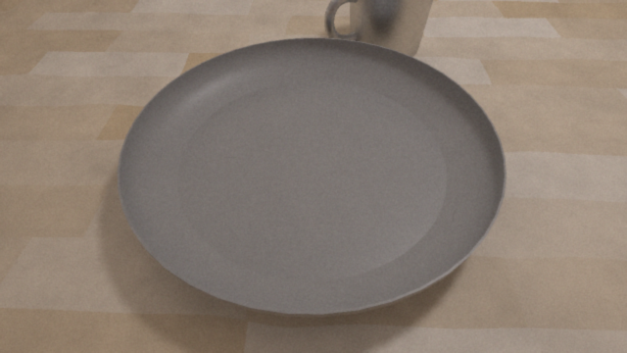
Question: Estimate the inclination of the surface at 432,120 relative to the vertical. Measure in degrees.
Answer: 65

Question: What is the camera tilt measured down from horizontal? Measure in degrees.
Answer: 49

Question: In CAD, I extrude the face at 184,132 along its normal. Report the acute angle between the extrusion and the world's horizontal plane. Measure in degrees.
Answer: 66

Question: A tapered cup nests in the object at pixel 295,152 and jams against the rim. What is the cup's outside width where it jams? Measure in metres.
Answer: 0.259

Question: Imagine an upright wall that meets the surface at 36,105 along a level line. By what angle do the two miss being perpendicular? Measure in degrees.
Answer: 0

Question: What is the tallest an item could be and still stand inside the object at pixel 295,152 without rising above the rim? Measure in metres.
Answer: 0.028

